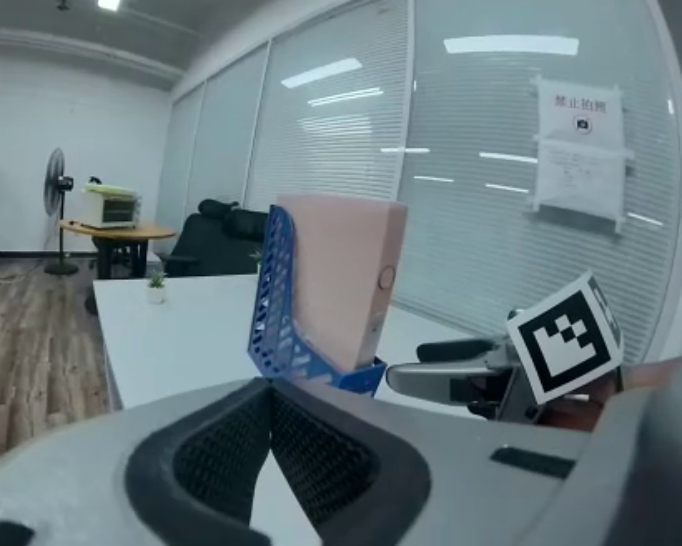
depth of the surface at (x=85, y=215) 1133 mm
Depth of the surface at (x=190, y=192) from the viewer? 2153 mm
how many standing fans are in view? Just one
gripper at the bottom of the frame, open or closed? Closed, tips touching
When you look at this photo, can you tell me which of the two, the surface at (x=88, y=218) or the folder at (x=343, y=280), is positioned farther away from the camera that took it? The surface at (x=88, y=218)
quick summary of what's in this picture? A gripper's-eye view of an office with a white table holding a blue file rack with a pink box in it, plus a small plant, black office chairs, a fan and frosted glass panels with blinds.
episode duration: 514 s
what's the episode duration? The episode duration is 514 s.
Say the depth of the surface at (x=396, y=147). 1070 mm
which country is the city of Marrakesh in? Morocco
